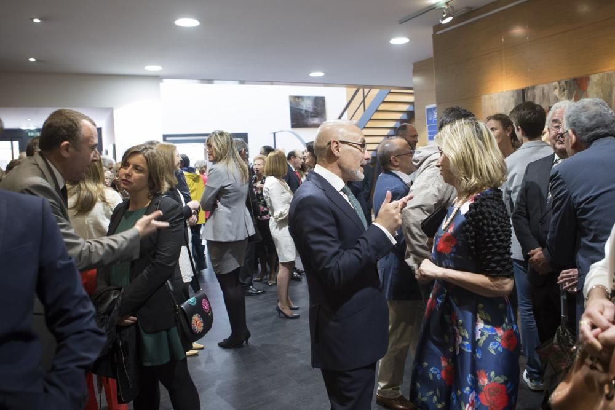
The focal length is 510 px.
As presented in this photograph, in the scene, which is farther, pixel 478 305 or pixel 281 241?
pixel 281 241

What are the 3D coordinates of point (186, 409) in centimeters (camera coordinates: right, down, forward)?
(-58, 98, 245)

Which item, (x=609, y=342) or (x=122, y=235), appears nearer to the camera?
(x=609, y=342)

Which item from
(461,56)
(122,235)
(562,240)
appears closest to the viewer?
(122,235)

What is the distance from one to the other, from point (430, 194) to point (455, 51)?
171 inches

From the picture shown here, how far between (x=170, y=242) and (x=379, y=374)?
156 cm

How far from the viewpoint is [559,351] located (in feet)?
7.10

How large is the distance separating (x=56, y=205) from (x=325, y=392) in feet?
7.24

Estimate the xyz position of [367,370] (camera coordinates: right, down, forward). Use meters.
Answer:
(0.24, 0.65, 2.01)

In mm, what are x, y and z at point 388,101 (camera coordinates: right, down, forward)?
(2180, -2764, 13695)

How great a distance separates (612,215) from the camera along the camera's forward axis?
2115mm

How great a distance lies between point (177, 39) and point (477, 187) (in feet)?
18.9

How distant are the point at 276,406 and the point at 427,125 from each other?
628 centimetres

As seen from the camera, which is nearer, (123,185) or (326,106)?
(123,185)

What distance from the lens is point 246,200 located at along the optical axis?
15.1ft

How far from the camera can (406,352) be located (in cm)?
308

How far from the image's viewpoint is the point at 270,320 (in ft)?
16.4

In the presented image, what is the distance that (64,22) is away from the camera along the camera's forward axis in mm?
5895

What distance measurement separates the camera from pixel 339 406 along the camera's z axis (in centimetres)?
203

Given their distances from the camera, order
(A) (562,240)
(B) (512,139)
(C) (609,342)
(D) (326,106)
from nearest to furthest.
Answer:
(C) (609,342), (A) (562,240), (B) (512,139), (D) (326,106)

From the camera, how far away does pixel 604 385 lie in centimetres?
115

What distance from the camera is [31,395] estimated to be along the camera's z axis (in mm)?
1077

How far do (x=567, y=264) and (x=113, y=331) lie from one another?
2.12 meters
